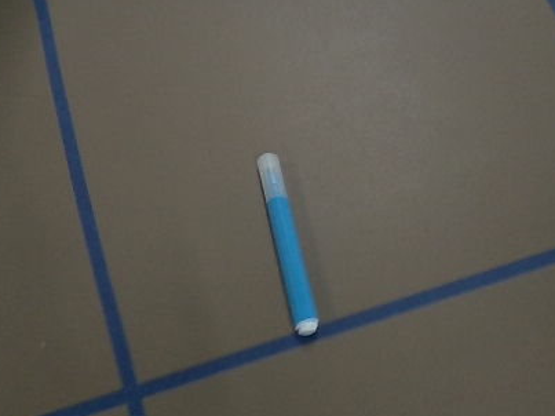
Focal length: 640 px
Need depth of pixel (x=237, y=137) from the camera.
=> 48 cm
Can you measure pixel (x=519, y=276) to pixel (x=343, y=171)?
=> 14 cm
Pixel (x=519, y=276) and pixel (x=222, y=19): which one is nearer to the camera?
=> Pixel (x=519, y=276)
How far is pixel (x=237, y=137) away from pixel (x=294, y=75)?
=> 7 cm
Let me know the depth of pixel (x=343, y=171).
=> 46 cm
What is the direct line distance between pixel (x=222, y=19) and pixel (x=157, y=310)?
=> 23 cm
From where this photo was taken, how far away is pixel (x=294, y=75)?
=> 49 cm
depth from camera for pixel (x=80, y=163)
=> 48 cm
